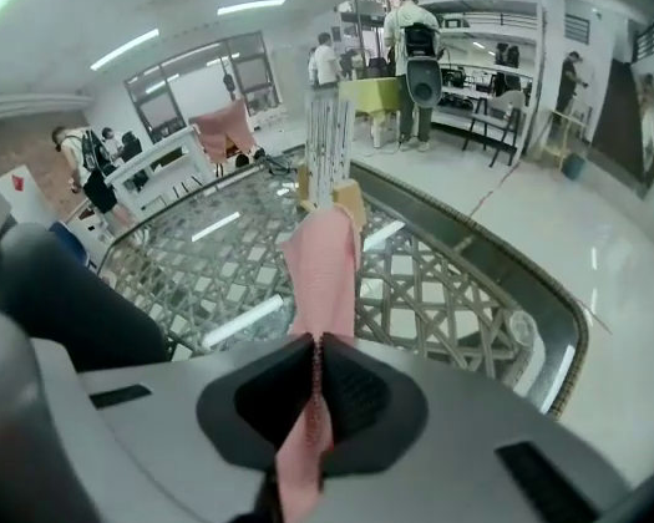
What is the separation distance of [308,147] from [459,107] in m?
3.847

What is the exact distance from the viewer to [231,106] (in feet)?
4.578

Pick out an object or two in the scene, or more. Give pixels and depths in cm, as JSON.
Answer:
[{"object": "cloth", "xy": [325, 272], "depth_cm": 11.4}]

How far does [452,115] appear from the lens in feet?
6.643

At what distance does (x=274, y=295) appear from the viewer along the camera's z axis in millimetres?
198

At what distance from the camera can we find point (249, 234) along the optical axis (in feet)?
0.873

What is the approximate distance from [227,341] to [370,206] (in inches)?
9.71

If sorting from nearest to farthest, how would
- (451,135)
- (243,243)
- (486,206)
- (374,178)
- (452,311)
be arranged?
1. (452,311)
2. (243,243)
3. (374,178)
4. (486,206)
5. (451,135)

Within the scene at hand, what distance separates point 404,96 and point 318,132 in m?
2.068

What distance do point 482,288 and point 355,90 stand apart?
2.353m

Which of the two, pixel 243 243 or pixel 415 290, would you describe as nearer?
pixel 415 290

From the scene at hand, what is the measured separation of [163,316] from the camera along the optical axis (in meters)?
0.196

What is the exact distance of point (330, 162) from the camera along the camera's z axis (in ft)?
0.589

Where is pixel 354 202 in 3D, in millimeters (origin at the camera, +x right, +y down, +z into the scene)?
(29, -61, 186)

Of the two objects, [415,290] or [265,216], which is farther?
[265,216]

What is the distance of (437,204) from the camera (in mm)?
221

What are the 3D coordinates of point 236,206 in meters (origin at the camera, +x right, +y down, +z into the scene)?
(-0.172, -0.103, 0.322)

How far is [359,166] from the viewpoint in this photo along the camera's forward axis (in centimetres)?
32.3
